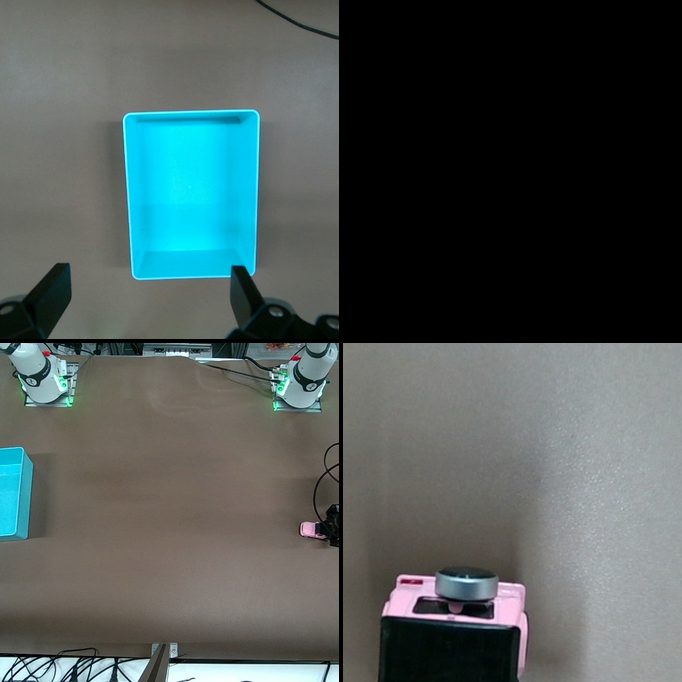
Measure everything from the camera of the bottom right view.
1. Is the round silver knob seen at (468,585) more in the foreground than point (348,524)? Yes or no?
yes
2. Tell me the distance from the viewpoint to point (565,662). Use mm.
I'd estimate 176 mm.
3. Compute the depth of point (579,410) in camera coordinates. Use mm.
172 mm, roughly.
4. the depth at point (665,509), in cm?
I'd say 17.4 cm.
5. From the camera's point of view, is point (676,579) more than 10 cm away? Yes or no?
yes
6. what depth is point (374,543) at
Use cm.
Maybe 17.3 cm.
